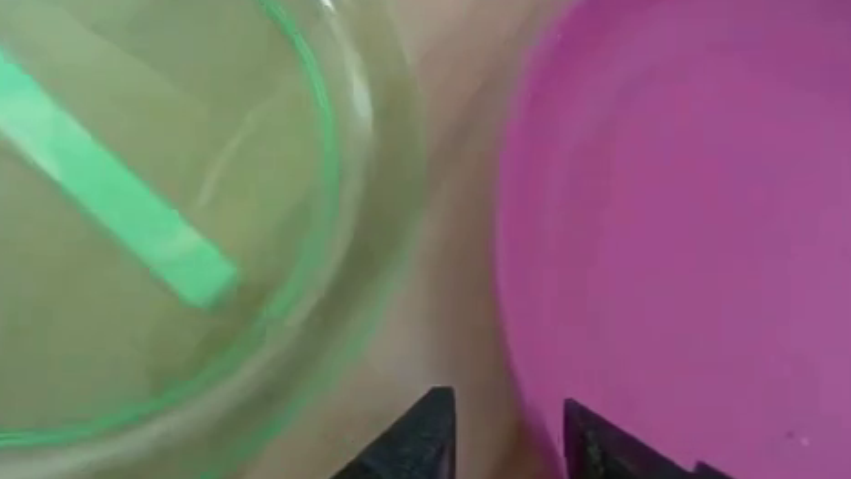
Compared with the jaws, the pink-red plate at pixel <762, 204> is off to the right.
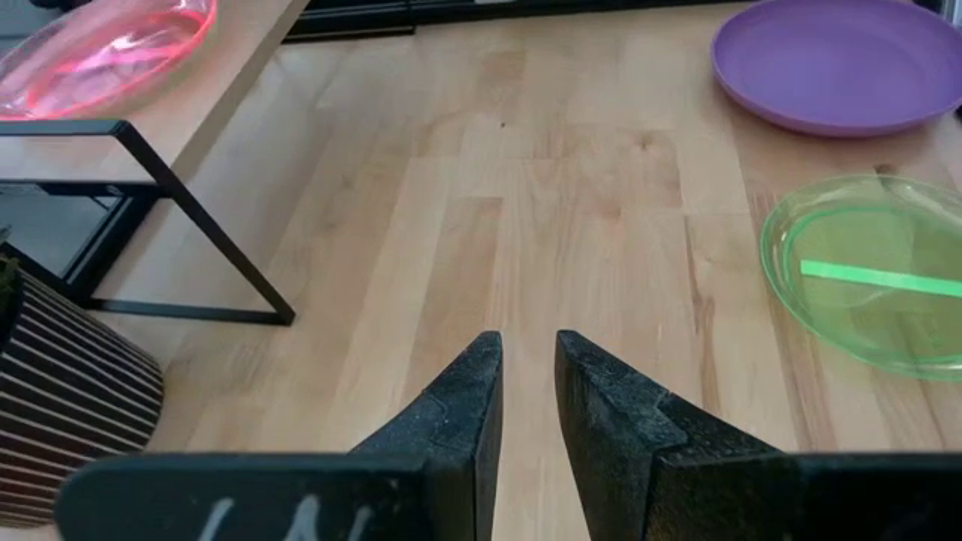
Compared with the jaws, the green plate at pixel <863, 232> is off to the right.
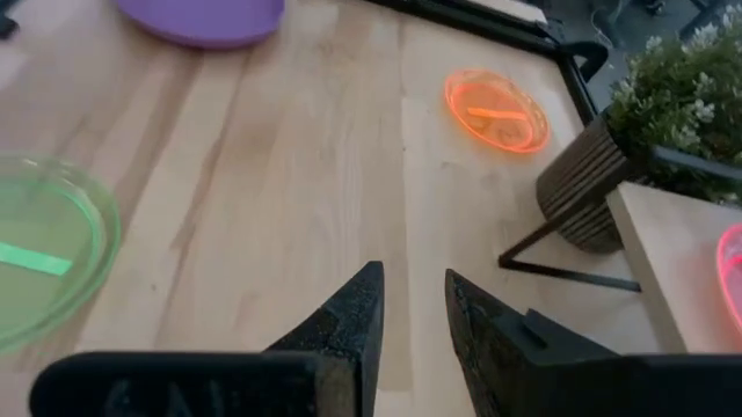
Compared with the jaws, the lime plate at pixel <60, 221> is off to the left.
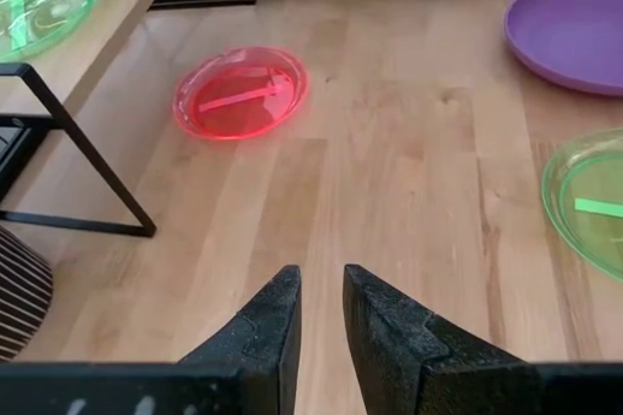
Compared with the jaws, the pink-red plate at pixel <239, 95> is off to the left.
